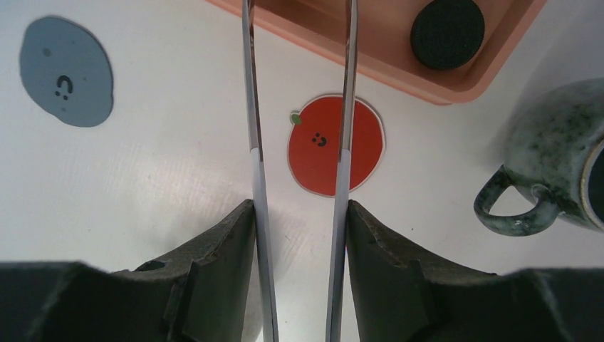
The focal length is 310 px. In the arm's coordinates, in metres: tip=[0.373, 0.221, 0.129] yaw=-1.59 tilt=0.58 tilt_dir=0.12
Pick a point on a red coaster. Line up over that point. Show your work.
Red coaster: at (313, 149)
Where the gripper would land: (315, 146)
Error right in the image ≈ -0.001 m
Error up in the image ≈ -0.003 m
Image right, in the arm's axes = (cos(yaw), sin(yaw)) = (cos(-1.59), sin(-1.59)) = (-0.019, -1.000)
Image up, in the arm's axes = (-sin(yaw), cos(yaw)) = (1.000, -0.019)
Move = error right · image right + error up · image up = -0.001 · (-0.019, -1.000) + (-0.003) · (1.000, -0.019) = (-0.003, 0.001) m
Target = tip + move = (0.373, 0.221) + (-0.003, 0.001) = (0.370, 0.222) m
Length of the move = √((-0.003)² + 0.001²) = 0.003 m
Lined up to begin with (within 0.02 m)? 0.003 < 0.02, so yes
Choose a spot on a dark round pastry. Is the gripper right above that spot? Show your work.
Dark round pastry: at (447, 31)
Where the gripper would land: (315, 146)
Error right in the image ≈ 0.089 m
Error up in the image ≈ 0.087 m
Image right, in the arm's axes = (cos(yaw), sin(yaw)) = (cos(-1.59), sin(-1.59)) = (-0.019, -1.000)
Image up, in the arm's axes = (-sin(yaw), cos(yaw)) = (1.000, -0.019)
Move = error right · image right + error up · image up = 0.089 · (-0.019, -1.000) + 0.087 · (1.000, -0.019) = (0.085, -0.091) m
Target = tip + move = (0.373, 0.221) + (0.085, -0.091) = (0.458, 0.130) m
Length of the move = √(0.085² + (-0.091)²) = 0.125 m
Lined up (within 0.02 m)? 0.125 ≥ 0.02, so no
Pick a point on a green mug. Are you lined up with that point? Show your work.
Green mug: at (552, 167)
Where the gripper would land: (315, 146)
Error right in the image ≈ 0.146 m
Error up in the image ≈ 0.007 m, after correcting for the viewing angle (in raw pixels, the point is below the landing spot)
Image right, in the arm's axes = (cos(yaw), sin(yaw)) = (cos(-1.59), sin(-1.59)) = (-0.019, -1.000)
Image up, in the arm's axes = (-sin(yaw), cos(yaw)) = (1.000, -0.019)
Move = error right · image right + error up · image up = 0.146 · (-0.019, -1.000) + 0.007 · (1.000, -0.019) = (0.004, -0.146) m
Target = tip + move = (0.373, 0.221) + (0.004, -0.146) = (0.377, 0.075) m
Length of the move = √(0.004² + (-0.146)²) = 0.146 m
Lined up (within 0.02 m)? 0.146 ≥ 0.02, so no
